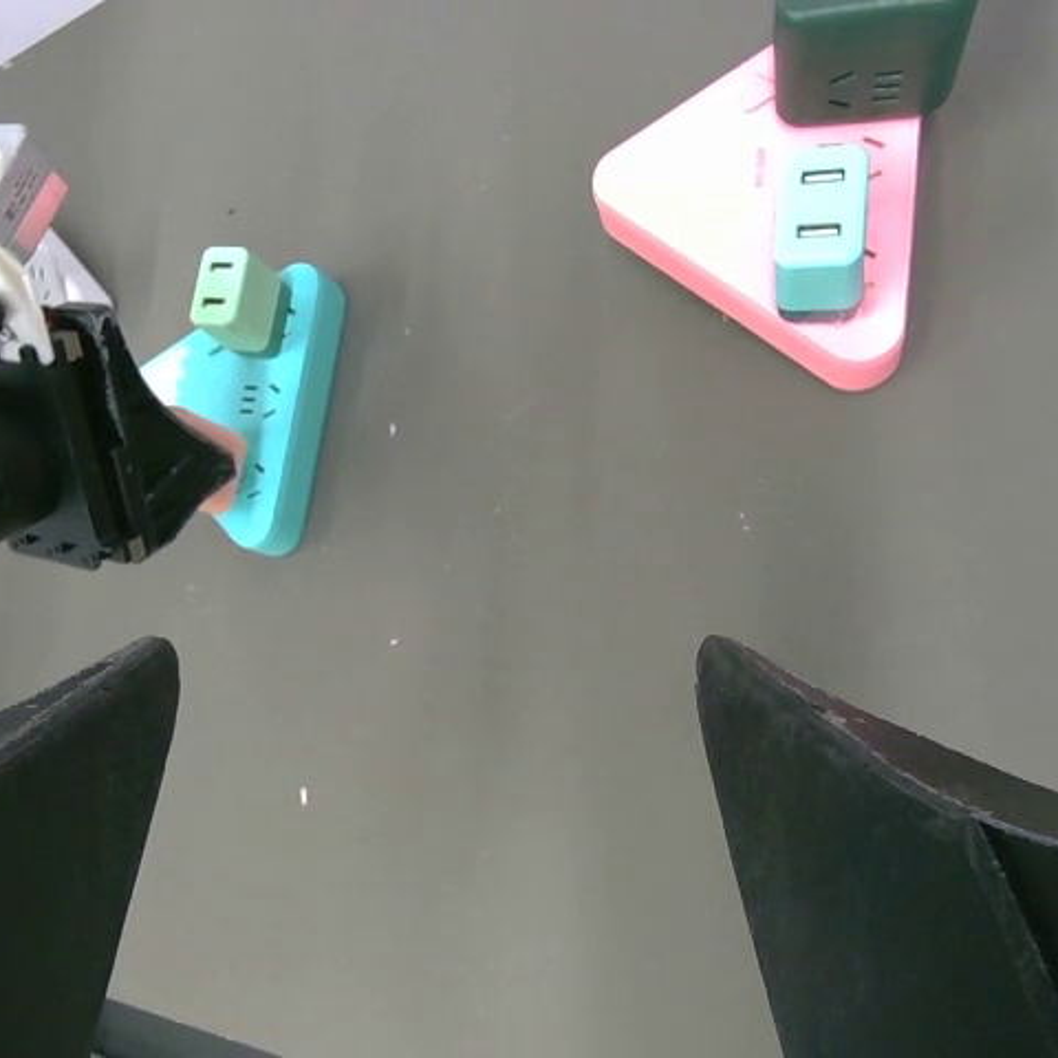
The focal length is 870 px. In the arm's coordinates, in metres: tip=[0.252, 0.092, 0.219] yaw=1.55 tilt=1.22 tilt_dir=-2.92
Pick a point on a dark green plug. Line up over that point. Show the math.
Dark green plug: at (858, 60)
Where the gripper would land: (743, 724)
Gap right in the picture ~ 0.073 m
Gap up in the picture ~ 0.204 m
Picture right, in the arm's axes = (cos(yaw), sin(yaw)) = (cos(1.55), sin(1.55)) = (0.021, 1.000)
Picture up, in the arm's axes = (-sin(yaw), cos(yaw)) = (-1.000, 0.021)
Move = gap right * picture right + gap up * picture up = 0.073 * (0.021, 1.000) + 0.204 * (-1.000, 0.021) = (-0.202, 0.077) m
New position = tip + move = (0.252, 0.092) + (-0.202, 0.077) = (0.050, 0.169) m
Distance to move = sqrt((-0.202)**2 + 0.077**2) = 0.216 m
Lined up before the move (within 0.02 m)? 0.216 >= 0.02, so no
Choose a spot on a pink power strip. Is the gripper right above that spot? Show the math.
Pink power strip: at (686, 192)
Where the gripper would land: (743, 724)
Gap right in the picture ~ 0.008 m (as if seen from straight overhead; perspective puts the point's pixel left of the landing spot)
Gap up in the picture ~ 0.192 m
Picture right, in the arm's axes = (cos(yaw), sin(yaw)) = (cos(1.55), sin(1.55)) = (0.021, 1.000)
Picture up, in the arm's axes = (-sin(yaw), cos(yaw)) = (-1.000, 0.021)
Move = gap right * picture right + gap up * picture up = 0.008 * (0.021, 1.000) + 0.192 * (-1.000, 0.021) = (-0.192, 0.012) m
New position = tip + move = (0.252, 0.092) + (-0.192, 0.012) = (0.060, 0.104) m
Distance to move = sqrt((-0.192)**2 + 0.012**2) = 0.192 m
Lined up (within 0.02 m)? 0.192 >= 0.02, so no
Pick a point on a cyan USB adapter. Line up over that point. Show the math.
Cyan USB adapter: at (823, 197)
Where the gripper would land: (743, 724)
Gap right in the picture ~ 0.058 m
Gap up in the picture ~ 0.149 m
Picture right, in the arm's axes = (cos(yaw), sin(yaw)) = (cos(1.55), sin(1.55)) = (0.021, 1.000)
Picture up, in the arm's axes = (-sin(yaw), cos(yaw)) = (-1.000, 0.021)
Move = gap right * picture right + gap up * picture up = 0.058 * (0.021, 1.000) + 0.149 * (-1.000, 0.021) = (-0.148, 0.061) m
New position = tip + move = (0.252, 0.092) + (-0.148, 0.061) = (0.104, 0.153) m
Distance to move = sqrt((-0.148)**2 + 0.061**2) = 0.160 m
Lined up before the move (within 0.02 m)? 0.160 >= 0.02, so no
